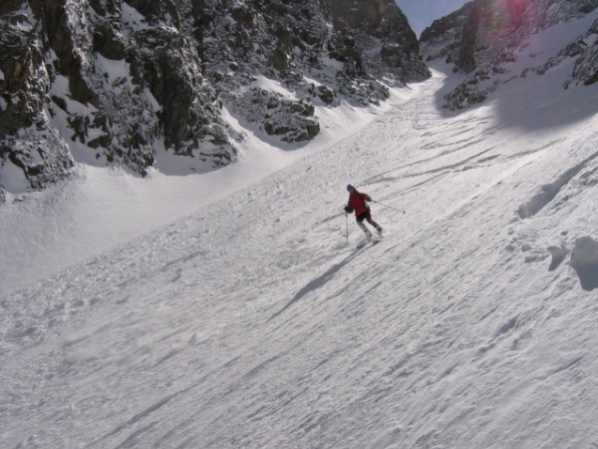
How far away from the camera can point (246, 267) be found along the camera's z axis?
10.4 m

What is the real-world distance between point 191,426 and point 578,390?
4098mm

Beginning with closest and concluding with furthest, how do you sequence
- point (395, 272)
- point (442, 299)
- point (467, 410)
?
point (467, 410) → point (442, 299) → point (395, 272)

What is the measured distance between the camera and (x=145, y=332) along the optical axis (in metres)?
8.20

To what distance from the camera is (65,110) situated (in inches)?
767

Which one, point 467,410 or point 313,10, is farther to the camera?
point 313,10

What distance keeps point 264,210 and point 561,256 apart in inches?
471

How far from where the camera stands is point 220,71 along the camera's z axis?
107 feet

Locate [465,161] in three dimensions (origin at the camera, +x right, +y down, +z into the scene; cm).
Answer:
(572, -217, 1452)

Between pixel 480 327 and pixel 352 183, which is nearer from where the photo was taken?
pixel 480 327

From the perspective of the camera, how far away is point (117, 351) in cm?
773

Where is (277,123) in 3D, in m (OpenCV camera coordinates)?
(-1.54, -7.29, 30.50)

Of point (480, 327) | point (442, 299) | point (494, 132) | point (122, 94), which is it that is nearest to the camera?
point (480, 327)

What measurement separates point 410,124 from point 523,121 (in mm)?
12033

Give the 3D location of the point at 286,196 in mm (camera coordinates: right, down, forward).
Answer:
(-513, -1170, 17438)

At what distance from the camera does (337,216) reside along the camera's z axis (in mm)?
12977

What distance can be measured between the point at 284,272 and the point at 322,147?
21669mm

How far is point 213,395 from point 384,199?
9078 millimetres

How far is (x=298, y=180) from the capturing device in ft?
66.3

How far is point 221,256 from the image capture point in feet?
38.5

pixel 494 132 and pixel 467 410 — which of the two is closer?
pixel 467 410

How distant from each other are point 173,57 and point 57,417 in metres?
23.0

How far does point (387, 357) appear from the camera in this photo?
15.7ft
